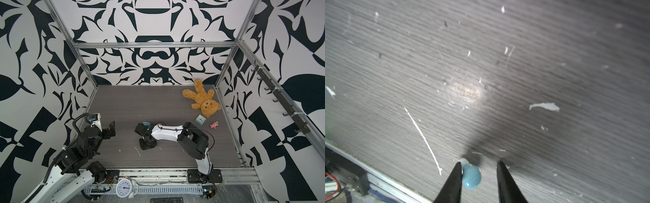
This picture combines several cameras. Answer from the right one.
Which side of the fingers is the pale blue earbud at 471,177 on, and how far over? left by 0.8 centimeters
